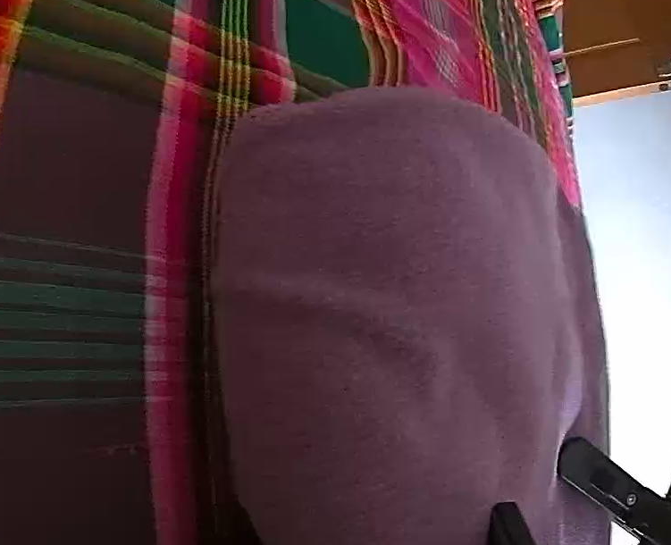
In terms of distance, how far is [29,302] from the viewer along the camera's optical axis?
0.091 m

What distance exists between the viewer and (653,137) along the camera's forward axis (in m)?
1.329

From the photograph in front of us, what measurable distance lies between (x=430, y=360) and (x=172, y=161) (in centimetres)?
7.4

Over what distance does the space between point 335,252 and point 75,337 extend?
55 millimetres

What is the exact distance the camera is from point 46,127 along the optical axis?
99mm

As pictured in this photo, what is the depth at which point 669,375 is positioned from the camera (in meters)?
1.240

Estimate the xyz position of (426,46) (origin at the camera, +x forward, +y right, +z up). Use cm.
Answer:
(25.6, 4.2, 11.4)

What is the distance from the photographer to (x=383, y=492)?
0.095m

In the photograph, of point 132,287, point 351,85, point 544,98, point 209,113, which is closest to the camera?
point 132,287

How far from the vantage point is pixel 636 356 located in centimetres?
130.4

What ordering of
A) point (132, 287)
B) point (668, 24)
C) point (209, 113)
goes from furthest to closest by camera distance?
1. point (668, 24)
2. point (209, 113)
3. point (132, 287)

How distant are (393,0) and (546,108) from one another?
27.8cm

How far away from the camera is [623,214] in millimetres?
1371

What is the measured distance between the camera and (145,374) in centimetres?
10.9

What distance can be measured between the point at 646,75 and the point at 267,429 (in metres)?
1.352

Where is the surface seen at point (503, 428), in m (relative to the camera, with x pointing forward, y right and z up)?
(0.124, 0.040, -0.037)

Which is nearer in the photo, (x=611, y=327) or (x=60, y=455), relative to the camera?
(x=60, y=455)

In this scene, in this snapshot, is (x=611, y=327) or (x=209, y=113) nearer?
(x=209, y=113)

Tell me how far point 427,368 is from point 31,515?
0.081 m

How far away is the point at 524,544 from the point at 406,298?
0.179ft

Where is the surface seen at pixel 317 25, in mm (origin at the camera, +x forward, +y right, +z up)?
(181, -8, 88)

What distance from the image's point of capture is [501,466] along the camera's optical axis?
11.8 cm

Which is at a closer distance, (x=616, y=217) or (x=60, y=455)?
(x=60, y=455)
